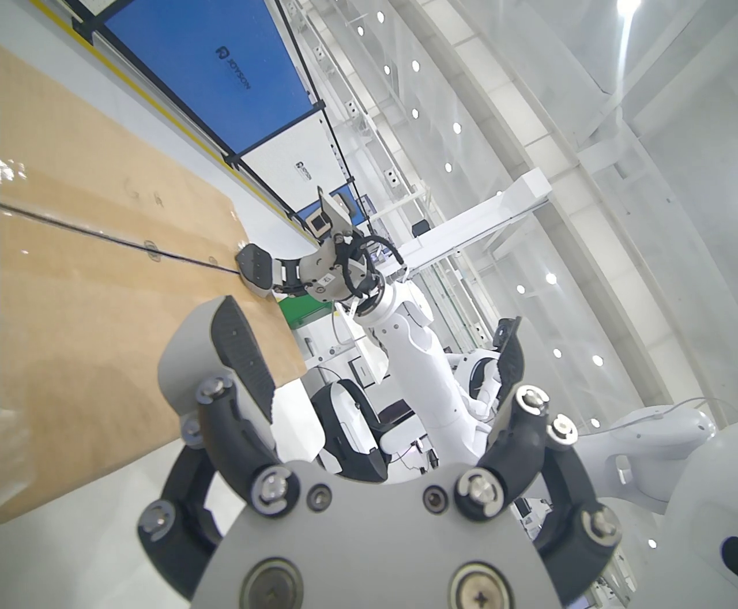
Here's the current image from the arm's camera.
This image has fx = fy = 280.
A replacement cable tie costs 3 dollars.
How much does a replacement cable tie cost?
It costs 3 dollars.
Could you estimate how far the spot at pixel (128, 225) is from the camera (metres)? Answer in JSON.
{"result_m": 0.17}
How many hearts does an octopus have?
Three hearts
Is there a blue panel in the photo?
Yes, there is a blue panel near the top left.
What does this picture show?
A tilted view past a two-fingered gripper shows a brown work surface, a white robot arm with its own gripper, and a bright indoor hall.
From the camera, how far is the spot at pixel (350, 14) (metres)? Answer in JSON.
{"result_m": 6.50}
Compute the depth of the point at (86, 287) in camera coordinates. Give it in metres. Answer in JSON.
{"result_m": 0.13}
